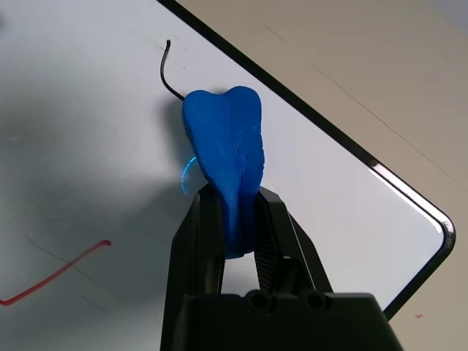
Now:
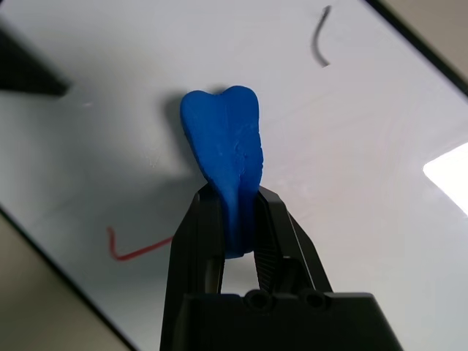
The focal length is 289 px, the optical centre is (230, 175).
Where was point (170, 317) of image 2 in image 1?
on the gripper
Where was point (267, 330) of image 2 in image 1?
on the gripper
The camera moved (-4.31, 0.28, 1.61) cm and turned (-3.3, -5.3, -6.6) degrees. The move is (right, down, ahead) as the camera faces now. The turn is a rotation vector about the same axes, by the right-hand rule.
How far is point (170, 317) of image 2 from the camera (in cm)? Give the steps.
Same point in image 1: it moves with the camera, so can't triangulate
Estimated depth ≈ 7.1 cm
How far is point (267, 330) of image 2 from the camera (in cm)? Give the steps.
Same point in image 1: it moves with the camera, so can't triangulate
Estimated depth ≈ 6.0 cm
